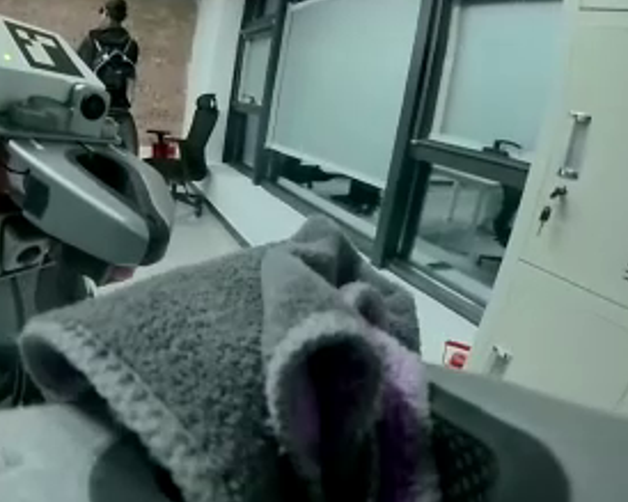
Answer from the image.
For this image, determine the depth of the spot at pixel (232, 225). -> It's about 2.730 m away.
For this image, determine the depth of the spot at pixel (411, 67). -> It's about 1.394 m away.
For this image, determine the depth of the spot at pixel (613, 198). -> It's about 0.409 m away.
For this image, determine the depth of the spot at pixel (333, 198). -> It's about 2.505 m away.
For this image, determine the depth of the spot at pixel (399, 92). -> It's about 1.596 m away.
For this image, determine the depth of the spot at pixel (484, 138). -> It's about 1.286 m away.
